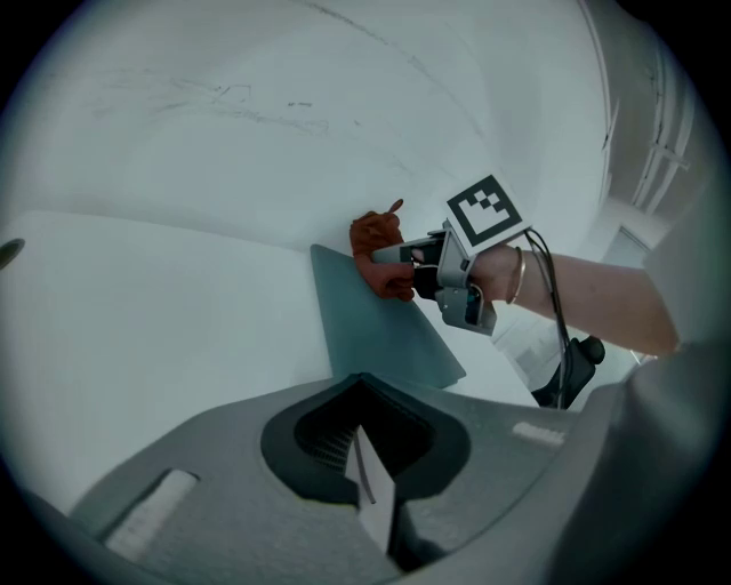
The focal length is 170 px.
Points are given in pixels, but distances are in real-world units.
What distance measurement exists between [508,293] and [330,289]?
203mm

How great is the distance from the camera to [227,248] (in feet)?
0.547

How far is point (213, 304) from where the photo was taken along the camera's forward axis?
4.58 inches

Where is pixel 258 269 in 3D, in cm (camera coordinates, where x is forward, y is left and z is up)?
(17.3, 11.8, 2.4)

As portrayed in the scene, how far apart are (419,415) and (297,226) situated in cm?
24.2

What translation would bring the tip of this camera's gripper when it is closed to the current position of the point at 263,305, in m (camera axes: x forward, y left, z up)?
(0.036, 0.102, 0.040)

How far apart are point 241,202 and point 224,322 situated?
6.01 inches

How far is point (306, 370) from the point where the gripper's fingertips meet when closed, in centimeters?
5.8

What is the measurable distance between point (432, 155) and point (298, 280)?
26.9cm

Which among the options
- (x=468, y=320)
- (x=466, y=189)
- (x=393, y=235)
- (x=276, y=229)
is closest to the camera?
(x=466, y=189)

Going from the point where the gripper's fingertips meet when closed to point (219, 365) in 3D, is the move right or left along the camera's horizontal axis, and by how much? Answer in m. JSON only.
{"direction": "left", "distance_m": 0.106}

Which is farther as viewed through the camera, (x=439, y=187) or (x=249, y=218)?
(x=439, y=187)

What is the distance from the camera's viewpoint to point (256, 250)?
19.1 cm

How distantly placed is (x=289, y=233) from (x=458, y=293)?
22.6 centimetres

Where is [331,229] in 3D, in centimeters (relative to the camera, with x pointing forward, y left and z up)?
(24.1, 4.9, 9.0)

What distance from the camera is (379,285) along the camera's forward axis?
22.7 centimetres

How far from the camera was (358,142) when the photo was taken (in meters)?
0.179

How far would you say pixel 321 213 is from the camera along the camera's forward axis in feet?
0.727

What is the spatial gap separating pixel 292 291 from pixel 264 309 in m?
0.041

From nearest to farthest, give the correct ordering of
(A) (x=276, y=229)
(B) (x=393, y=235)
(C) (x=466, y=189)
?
(C) (x=466, y=189)
(A) (x=276, y=229)
(B) (x=393, y=235)

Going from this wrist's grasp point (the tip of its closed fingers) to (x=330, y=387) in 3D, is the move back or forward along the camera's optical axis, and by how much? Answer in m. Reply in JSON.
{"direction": "back", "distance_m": 0.022}

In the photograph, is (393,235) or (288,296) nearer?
(288,296)

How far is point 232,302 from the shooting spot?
0.130 metres

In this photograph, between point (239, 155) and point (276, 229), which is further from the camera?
point (276, 229)

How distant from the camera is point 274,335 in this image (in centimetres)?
13.2

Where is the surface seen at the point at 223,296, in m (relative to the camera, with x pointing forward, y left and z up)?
(0.127, 0.125, -0.005)

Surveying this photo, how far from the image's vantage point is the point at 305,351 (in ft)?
0.455
